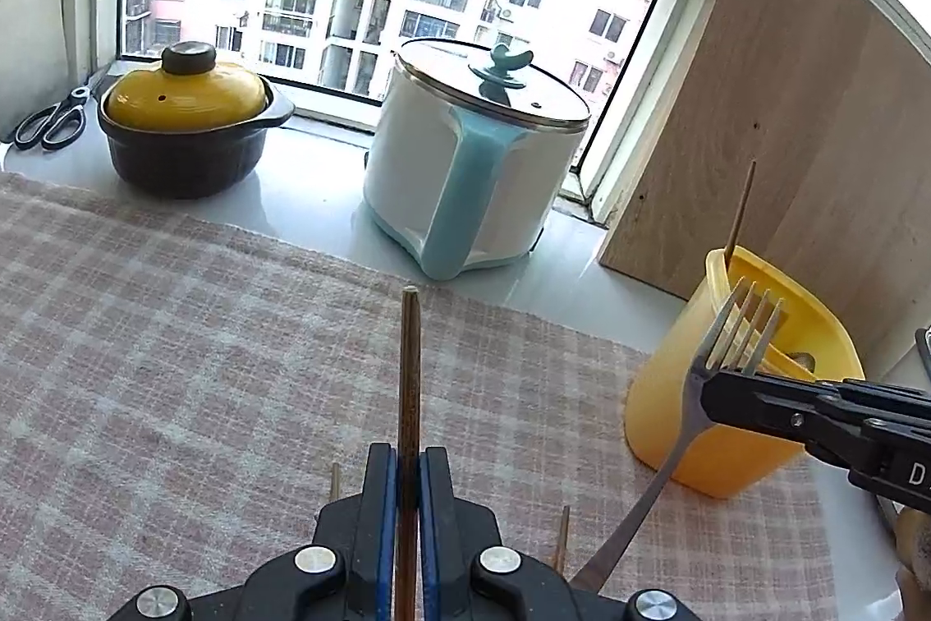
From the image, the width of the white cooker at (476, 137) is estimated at 15.4 centimetres.
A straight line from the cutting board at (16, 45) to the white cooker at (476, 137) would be 52.0 centimetres long.
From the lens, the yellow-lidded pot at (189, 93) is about 35.2 centimetres away.
